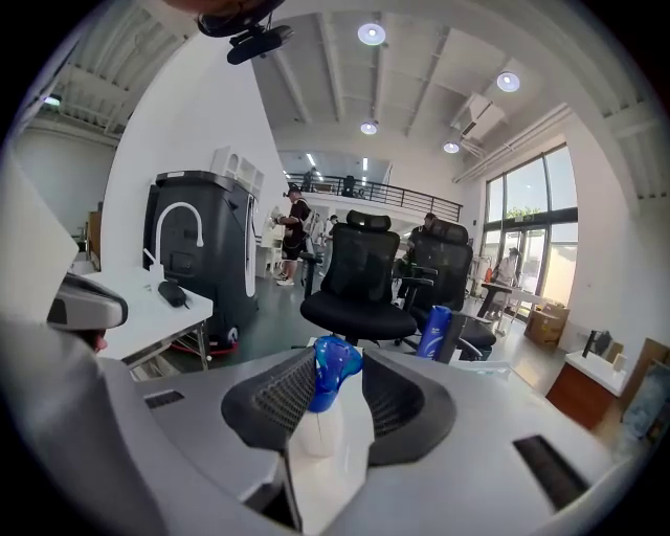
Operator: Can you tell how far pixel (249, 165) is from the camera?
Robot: 81.3 in
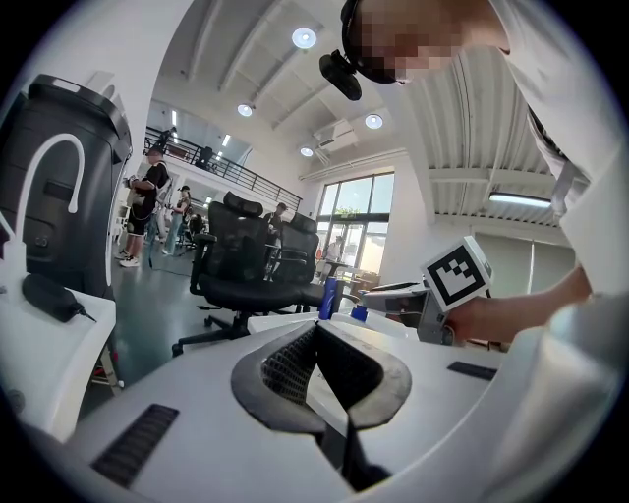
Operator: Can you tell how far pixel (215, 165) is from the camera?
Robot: 174.6 in
